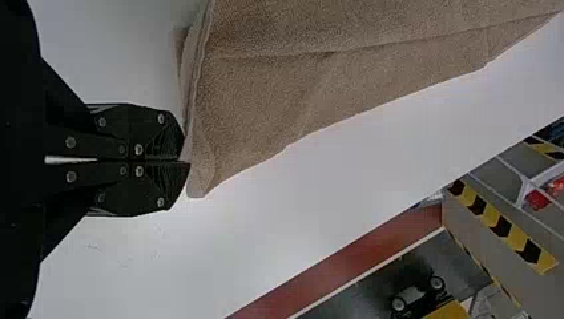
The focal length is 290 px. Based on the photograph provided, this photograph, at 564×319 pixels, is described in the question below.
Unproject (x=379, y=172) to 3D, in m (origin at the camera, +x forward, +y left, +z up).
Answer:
(0.442, -0.143, -0.021)

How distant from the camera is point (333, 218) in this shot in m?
0.473

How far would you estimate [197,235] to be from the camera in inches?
14.99

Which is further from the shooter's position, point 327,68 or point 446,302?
point 446,302

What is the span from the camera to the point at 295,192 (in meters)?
0.398

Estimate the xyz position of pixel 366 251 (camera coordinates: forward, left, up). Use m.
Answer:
(2.516, -0.700, -0.818)

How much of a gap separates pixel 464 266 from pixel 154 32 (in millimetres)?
4848

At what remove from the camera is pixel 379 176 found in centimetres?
44.8

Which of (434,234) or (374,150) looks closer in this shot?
(374,150)

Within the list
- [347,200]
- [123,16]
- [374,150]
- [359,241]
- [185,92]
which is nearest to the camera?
[123,16]

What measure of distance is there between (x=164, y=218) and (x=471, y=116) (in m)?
0.460

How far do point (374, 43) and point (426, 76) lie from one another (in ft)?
0.342

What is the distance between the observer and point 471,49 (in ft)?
1.109

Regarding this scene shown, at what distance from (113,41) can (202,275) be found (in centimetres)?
35.0

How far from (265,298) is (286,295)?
21.1 cm

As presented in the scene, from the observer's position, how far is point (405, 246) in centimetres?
276.7

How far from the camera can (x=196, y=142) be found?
267 millimetres

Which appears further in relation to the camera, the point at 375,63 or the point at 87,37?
the point at 375,63

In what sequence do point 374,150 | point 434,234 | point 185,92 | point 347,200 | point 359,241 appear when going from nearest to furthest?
point 185,92 → point 374,150 → point 347,200 → point 359,241 → point 434,234

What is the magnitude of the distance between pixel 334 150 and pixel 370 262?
8.577 ft

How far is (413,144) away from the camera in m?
0.429

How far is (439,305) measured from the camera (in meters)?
3.471

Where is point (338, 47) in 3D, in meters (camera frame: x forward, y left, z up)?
(0.258, -0.047, 0.099)
